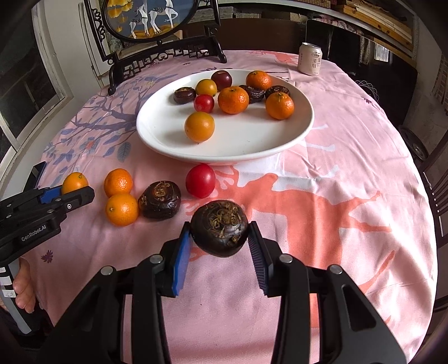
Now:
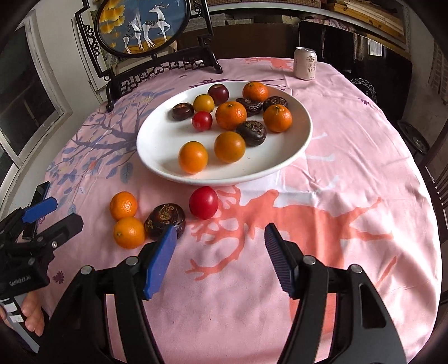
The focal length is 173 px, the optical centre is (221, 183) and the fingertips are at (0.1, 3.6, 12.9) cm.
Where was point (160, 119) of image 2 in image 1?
[161, 101]
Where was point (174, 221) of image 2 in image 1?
[169, 197]
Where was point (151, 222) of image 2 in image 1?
[146, 198]
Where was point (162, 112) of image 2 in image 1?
[164, 94]
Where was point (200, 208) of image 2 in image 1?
[197, 186]
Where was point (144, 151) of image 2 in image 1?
[143, 130]
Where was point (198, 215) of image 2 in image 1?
[194, 193]
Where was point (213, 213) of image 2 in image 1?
[210, 192]
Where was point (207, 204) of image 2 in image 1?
[204, 181]
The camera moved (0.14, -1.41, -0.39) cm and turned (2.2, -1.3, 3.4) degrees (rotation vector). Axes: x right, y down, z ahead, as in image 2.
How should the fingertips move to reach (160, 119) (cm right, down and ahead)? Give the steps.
In image 1: (161, 101)
Lens distortion: too large to triangulate
Depth by eye ≈ 27.6 cm
Right of the camera ≈ -10.8 cm
Down from the camera ≈ -11.2 cm
From the fingertips = (right, down, depth) - fingertips = (-10.8, -11.2, 27.6) - (0.1, 3.6, 12.9) = (-10.9, -14.8, 14.7) cm
Is that point where the fingertips would close? no
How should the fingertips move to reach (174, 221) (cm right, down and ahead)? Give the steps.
In image 1: (169, 197)
Lens distortion: small
Without the rotation = (169, 197) rotated by (-2.2, 1.3, -3.4) degrees = (174, 207)
Disparity in y = 207 - 221 = -14 px
Pixels from centre = 207 - 183 = 24 px
Depth = (focal length * move down - pixels from centre * move ahead) / disparity = (173 * (-1.41) - 24 * (-0.39)) / (-14) = (-243.93 - (-9.36)) / (-14) = -234.57 / (-14) = 16.8 cm
Right of the camera ≈ -4.8 cm
Down from the camera ≈ 3.8 cm
From the fingertips = (right, down, depth) - fingertips = (-4.8, 3.8, 16.8) - (0.1, 3.6, 12.9) = (-4.9, 0.2, 3.9) cm
Is that point where the fingertips would close? no
